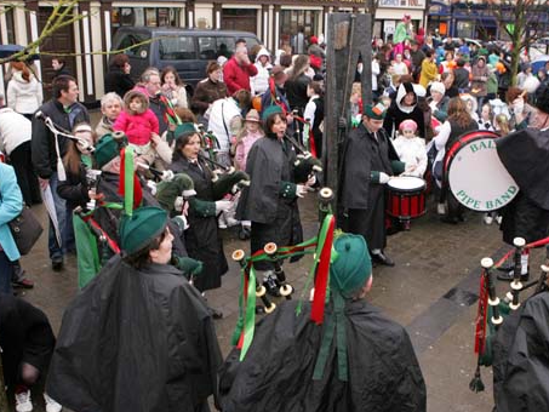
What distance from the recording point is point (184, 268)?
4.56 meters

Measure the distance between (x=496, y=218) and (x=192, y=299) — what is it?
718 centimetres

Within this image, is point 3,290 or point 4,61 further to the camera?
point 3,290

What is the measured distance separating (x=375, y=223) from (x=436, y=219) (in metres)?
2.61

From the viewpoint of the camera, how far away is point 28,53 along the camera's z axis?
4194mm

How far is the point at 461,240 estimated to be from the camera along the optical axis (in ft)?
29.0

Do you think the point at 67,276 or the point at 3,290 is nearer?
the point at 3,290

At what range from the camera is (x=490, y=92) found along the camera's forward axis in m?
17.9

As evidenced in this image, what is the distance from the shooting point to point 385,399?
9.50ft

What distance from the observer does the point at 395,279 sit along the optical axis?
7.49 metres

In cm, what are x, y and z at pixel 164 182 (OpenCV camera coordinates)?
(-90, -19, 550)

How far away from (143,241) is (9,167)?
8.47 feet

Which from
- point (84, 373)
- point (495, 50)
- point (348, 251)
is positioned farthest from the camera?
point (495, 50)

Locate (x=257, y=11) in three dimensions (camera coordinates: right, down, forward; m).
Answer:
(-0.59, -6.76, 23.00)

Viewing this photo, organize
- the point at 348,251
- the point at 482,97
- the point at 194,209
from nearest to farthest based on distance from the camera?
the point at 348,251 → the point at 194,209 → the point at 482,97

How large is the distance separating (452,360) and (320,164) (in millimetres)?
2355

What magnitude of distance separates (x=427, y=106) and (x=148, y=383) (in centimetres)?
769

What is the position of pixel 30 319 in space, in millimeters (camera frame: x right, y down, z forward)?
(-1773, 826, 4935)

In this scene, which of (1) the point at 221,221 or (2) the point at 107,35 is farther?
(2) the point at 107,35

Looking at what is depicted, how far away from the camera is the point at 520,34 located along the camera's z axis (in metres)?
13.2

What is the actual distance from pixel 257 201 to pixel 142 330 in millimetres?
2926

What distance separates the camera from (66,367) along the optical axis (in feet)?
11.9

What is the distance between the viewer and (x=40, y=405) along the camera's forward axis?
5.01m
